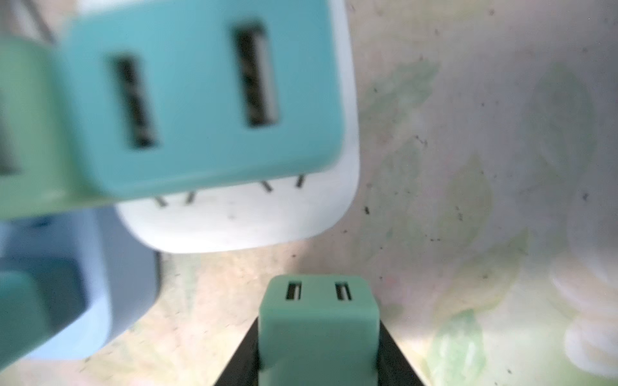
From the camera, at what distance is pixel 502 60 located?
0.091 m

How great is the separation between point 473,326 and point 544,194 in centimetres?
6.8

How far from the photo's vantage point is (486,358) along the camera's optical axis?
4.44 inches

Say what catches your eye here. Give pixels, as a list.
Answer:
- green plug [317,317]
- square white power strip [234,221]

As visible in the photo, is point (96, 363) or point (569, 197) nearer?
point (569, 197)

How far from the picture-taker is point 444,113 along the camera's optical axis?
9.6 centimetres

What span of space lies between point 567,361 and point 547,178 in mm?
89

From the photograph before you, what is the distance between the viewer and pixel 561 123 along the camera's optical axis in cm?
9.3

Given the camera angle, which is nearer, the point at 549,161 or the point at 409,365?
the point at 409,365

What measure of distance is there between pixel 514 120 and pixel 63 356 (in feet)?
0.734

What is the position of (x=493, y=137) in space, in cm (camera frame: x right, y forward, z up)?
(8.0, 9.6, 2.6)

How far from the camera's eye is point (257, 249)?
0.116 metres

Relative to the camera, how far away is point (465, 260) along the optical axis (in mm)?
105

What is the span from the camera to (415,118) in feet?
0.320

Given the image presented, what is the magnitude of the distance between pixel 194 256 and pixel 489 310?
0.156m

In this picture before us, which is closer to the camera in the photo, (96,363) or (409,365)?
(409,365)

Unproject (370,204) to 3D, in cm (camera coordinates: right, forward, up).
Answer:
(2.8, 10.5, -0.2)

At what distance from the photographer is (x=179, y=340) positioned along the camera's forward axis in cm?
13.0
